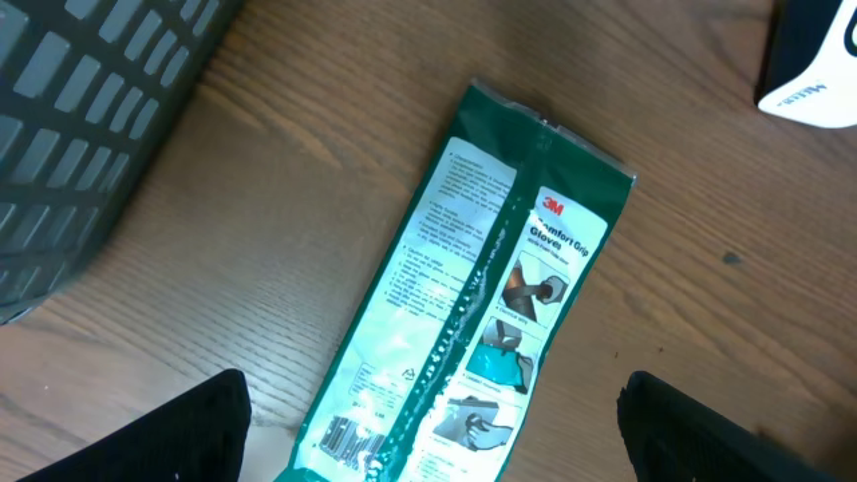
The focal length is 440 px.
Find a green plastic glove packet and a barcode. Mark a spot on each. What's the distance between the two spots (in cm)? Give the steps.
Green plastic glove packet: pixel (415, 419), depth ≈ 28.1 cm
Barcode: pixel (352, 443), depth ≈ 28.0 cm
Difference in the image plane ≈ 4.4 cm
Depth difference = 28.1 - 28.0 = 0.1 cm
Total distance = sqrt(difference in the image plane^2 + depth difference^2) = sqrt(4.4^2 + 0.1^2) = 4.4 cm
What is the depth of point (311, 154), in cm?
31.7
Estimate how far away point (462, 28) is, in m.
0.332
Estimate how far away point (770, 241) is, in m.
0.362
